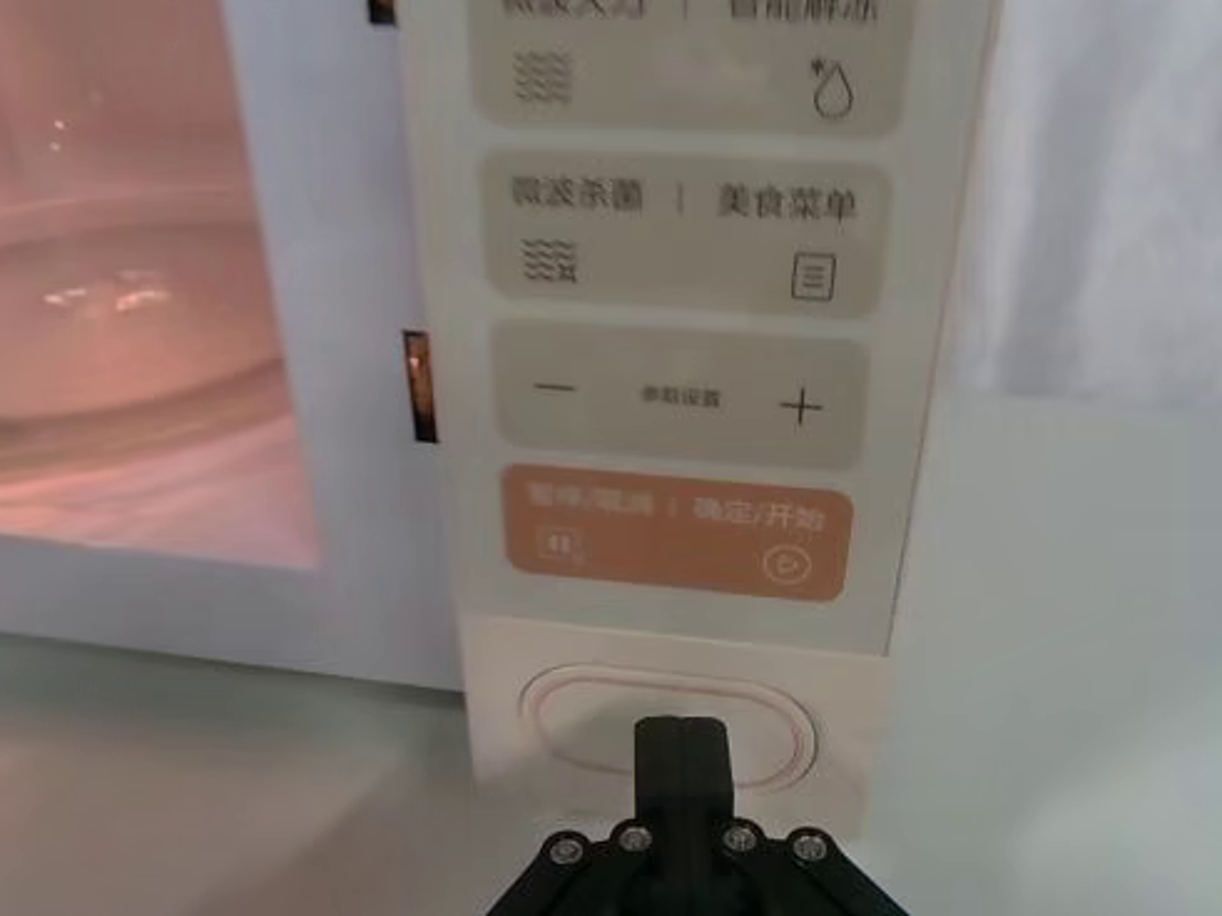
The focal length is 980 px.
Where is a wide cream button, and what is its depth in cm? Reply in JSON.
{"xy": [598, 720], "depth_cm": 18.9}
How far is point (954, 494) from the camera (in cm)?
33.2
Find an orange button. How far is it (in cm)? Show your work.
Location: (675, 531)
Edges: (503, 517), (848, 548)
Span in the image = √((848 - 503)² + (548 - 517)²) = 346 px
Actual span ≈ 5.8 cm
Distance = focal length × actual span / span in the image = 980 × 5.8 / 346 = 16.4 cm
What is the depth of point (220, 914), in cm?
19.7
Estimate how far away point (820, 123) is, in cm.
12.9
